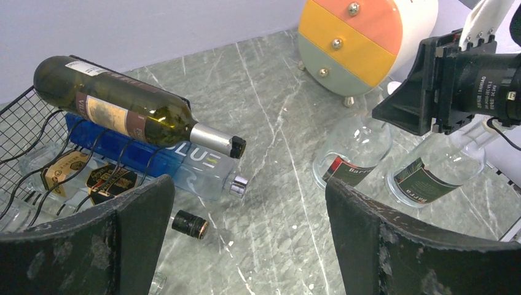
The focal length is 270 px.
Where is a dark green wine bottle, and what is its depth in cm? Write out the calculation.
Pixel: (127, 106)
Endpoints: (35, 70), (243, 150)
Span in the image = sqrt((243 - 35)^2 + (150 - 70)^2) = 223 px
True span: about 29.4 cm
Depth = focal length * true span / span in the image = 270 * 29.4 / 223 = 35.6 cm
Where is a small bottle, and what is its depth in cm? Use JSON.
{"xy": [445, 161], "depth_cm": 41.2}
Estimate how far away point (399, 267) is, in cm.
7.2
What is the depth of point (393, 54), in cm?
48.0
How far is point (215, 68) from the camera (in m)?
0.643
